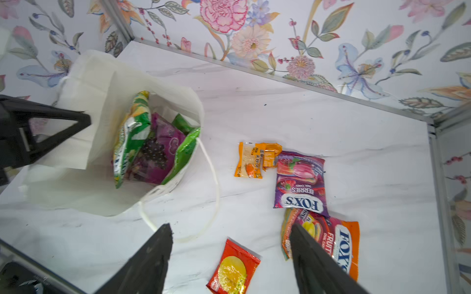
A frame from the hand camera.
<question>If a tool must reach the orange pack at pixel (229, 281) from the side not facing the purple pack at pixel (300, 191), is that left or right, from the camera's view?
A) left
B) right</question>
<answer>A)</answer>
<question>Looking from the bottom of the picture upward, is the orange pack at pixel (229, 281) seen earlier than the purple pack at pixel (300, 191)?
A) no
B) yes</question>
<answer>B)</answer>
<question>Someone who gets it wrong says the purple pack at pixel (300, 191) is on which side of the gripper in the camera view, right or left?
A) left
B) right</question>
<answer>A)</answer>
